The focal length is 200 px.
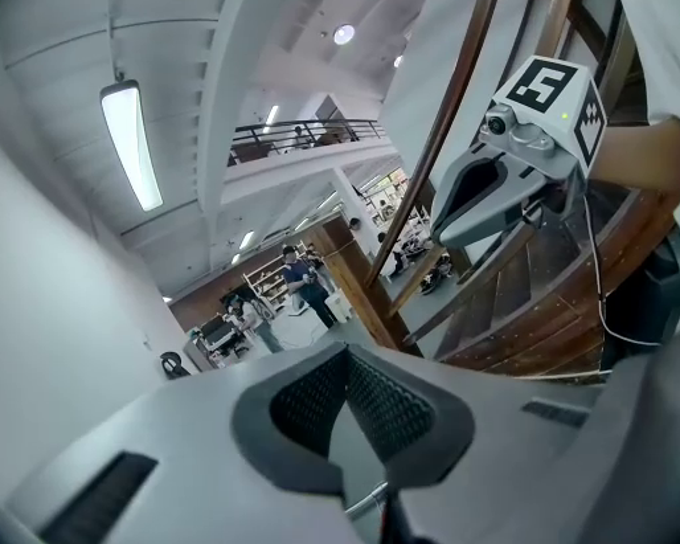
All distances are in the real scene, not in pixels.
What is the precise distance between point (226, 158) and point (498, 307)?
2407mm

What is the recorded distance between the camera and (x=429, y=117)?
1.388m

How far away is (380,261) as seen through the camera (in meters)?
0.901

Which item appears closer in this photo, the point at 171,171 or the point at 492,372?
the point at 492,372

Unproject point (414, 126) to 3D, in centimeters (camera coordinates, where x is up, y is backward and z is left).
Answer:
(138.3, -153.9, -72.1)

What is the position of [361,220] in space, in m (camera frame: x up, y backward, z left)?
(1.023, -3.839, -0.434)

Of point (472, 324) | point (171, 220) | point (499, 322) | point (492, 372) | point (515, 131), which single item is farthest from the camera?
point (171, 220)

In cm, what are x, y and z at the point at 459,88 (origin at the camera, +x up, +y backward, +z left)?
(48.6, -35.1, -32.5)

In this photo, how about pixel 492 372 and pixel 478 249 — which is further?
pixel 478 249

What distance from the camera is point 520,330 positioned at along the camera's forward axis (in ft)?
2.272

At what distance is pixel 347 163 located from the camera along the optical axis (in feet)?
12.717

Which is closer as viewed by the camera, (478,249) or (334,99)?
(478,249)

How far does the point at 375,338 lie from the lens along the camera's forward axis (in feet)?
3.889

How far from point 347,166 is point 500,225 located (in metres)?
4.425

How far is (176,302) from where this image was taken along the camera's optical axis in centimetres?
519.5

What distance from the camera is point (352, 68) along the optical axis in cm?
385.1

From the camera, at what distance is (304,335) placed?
4191 mm

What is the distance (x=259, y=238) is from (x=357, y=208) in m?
2.922

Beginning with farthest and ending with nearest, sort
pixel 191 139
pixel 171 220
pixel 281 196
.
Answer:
pixel 281 196 > pixel 171 220 > pixel 191 139

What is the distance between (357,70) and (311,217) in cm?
463.7

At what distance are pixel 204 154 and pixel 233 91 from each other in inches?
27.45

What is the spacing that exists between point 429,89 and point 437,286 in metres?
2.182

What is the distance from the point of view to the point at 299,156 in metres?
3.123
